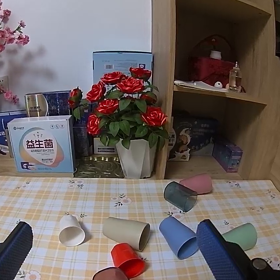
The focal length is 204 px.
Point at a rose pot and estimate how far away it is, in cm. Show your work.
Location: (134, 159)
Edge pixels: (120, 162), (154, 156)
Apparent size = sqrt((154 - 120)^2 + (162 - 156)^2) = 35 px
Physical size ≈ 13.6 cm
Distance = focal length * physical size / apparent size = 204 * 13.6 / 35 = 79.3 cm
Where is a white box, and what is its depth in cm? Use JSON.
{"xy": [40, 148], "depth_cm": 82.2}
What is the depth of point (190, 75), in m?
0.836
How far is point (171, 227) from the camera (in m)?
0.471
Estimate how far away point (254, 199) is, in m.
0.632
